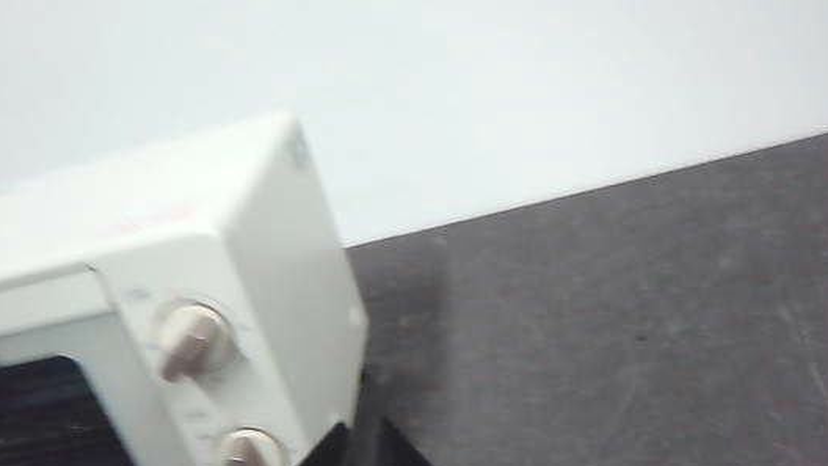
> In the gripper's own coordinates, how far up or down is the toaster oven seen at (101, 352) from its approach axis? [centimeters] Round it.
down by 9 cm
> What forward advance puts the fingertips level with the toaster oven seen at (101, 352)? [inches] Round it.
~8 in
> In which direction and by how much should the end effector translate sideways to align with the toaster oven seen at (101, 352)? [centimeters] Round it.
left by 13 cm
